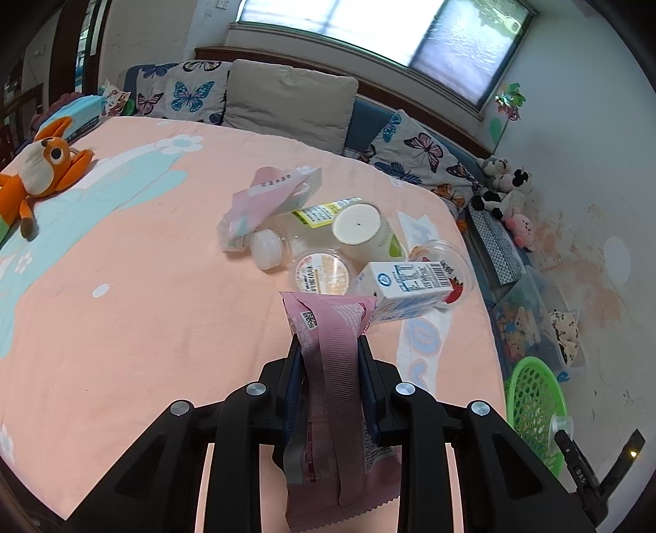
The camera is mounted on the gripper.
distance camera the spot at (402, 216)
Report lengths in m. Leave out the unit. -> 0.449
How far does the spot at (375, 145) lie from the point of view of this shot? Report lengths in m. Leave out the unit. -> 1.060
So which is further, the spot at (153, 165) or the spot at (452, 150)? -> spot at (452, 150)
Less than 0.5 m between the lens and the spot at (459, 181)? Yes or no? -> No.
Camera-to-spot at (329, 465) range? Report lengths in m. Leave out the unit. -> 0.094
How far is the spot at (153, 165) located from the spot at (459, 181)? Report lengths in m. Leave out the unit. -> 1.269
Taking depth into account, what's the distance between the spot at (452, 150) and the spot at (402, 216)? Report lengths in m. Leave out the unit. -> 1.020
